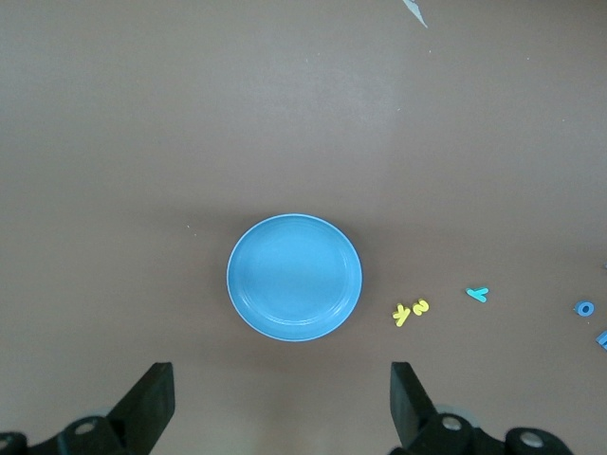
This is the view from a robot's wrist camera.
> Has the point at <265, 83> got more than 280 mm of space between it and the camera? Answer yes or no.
Yes.
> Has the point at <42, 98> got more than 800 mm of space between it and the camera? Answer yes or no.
No.
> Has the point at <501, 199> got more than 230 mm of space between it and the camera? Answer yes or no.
Yes.
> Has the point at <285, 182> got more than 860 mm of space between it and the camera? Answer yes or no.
No.
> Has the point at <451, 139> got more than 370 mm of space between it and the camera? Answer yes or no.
Yes.
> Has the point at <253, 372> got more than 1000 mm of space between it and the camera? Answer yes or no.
No.
